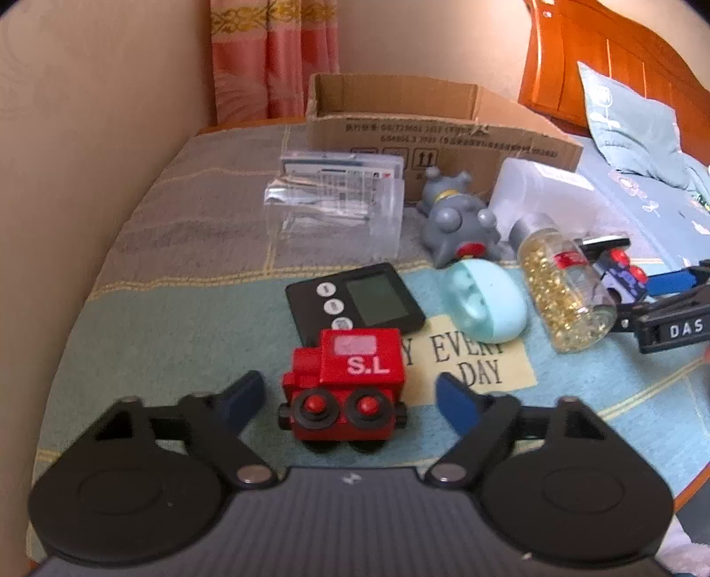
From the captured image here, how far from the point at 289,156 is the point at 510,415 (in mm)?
208

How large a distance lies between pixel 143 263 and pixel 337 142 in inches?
6.61

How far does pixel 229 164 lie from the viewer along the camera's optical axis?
314 mm

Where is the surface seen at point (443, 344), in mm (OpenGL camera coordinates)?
(51, -25, -176)

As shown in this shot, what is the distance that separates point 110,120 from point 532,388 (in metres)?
0.396

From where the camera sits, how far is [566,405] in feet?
0.263

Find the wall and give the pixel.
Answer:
(66, 132)

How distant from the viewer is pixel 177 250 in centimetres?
22.2

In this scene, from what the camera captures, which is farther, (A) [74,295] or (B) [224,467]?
(A) [74,295]

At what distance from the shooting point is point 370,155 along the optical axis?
0.214 meters

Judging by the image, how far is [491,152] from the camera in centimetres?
23.2

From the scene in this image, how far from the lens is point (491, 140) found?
0.735ft

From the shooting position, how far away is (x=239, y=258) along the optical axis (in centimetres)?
21.9

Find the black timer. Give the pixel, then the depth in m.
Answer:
(355,302), 0.186 m

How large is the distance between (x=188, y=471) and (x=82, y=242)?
24.3cm

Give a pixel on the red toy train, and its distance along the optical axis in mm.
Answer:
(344, 391), 126 mm

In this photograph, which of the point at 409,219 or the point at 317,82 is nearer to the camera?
the point at 409,219

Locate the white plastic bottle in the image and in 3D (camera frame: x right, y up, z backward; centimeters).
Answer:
(532, 187), at (12.8, 7.9, -19.8)

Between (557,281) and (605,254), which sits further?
(605,254)

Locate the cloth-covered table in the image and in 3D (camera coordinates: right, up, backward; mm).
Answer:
(155,320), at (-121, -13, -180)

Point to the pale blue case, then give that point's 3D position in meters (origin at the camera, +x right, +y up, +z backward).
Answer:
(486,299), at (0.074, -0.001, -0.171)

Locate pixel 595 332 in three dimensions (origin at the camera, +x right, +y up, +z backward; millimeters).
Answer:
(147, -20, -158)

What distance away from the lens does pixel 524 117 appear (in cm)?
31.2
